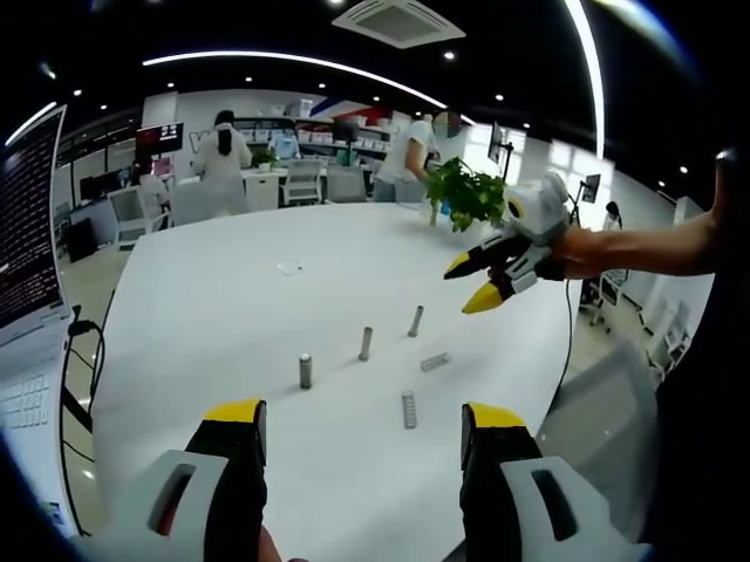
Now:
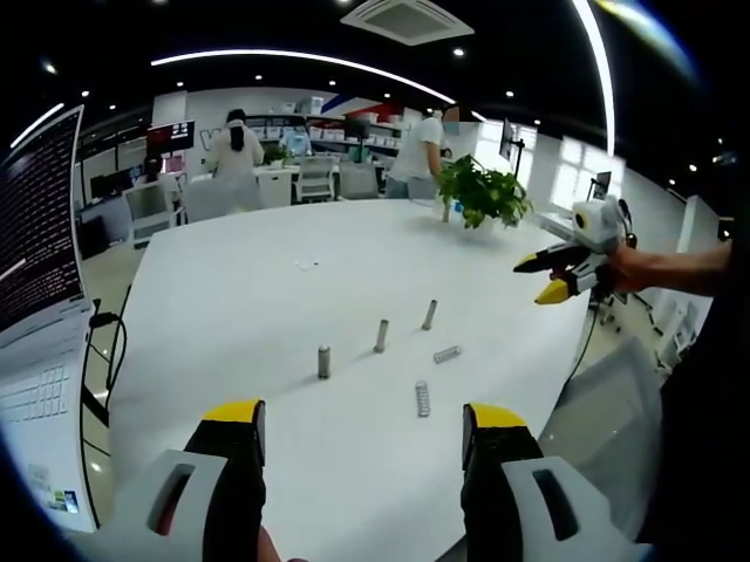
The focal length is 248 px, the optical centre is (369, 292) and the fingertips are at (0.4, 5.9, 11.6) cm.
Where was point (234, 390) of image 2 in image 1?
[220, 396]
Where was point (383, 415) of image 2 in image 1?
[369, 425]
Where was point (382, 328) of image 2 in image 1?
[366, 336]
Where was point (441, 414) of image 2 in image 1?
[430, 422]
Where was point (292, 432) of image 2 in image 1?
[276, 443]
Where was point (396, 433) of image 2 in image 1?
[385, 443]
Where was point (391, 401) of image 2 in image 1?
[377, 411]
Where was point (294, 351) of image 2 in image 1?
[277, 359]
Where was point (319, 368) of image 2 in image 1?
[301, 378]
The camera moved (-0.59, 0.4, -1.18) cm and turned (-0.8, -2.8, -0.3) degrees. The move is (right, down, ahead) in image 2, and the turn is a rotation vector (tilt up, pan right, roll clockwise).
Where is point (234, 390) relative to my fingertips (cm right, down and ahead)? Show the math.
Same point in image 1: (220, 396)
Lens distortion: too large to triangulate
Estimated depth ≈ 27.6 cm
Right of the camera ≈ -17.9 cm
Down from the camera ≈ 13.1 cm
Offset = (right, down, depth) - fingertips = (-17.9, 13.1, 27.6) - (0.4, 5.9, 11.6) = (-18.3, 7.2, 16.0) cm
Between the fingers? no
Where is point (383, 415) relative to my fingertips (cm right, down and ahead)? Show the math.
Same point in image 1: (369, 425)
Lens distortion: small
Without the rotation = (369, 425) rotated by (0.8, 2.8, 0.3) degrees = (380, 421)
Shift in y = 421 - 415 = 6 px, too small to triangulate
Estimated depth ≈ 28.2 cm
Right of the camera ≈ 1.8 cm
Down from the camera ≈ 15.3 cm
Offset = (right, down, depth) - fingertips = (1.8, 15.3, 28.2) - (0.4, 5.9, 11.6) = (1.4, 9.4, 16.6) cm
Between the fingers? no
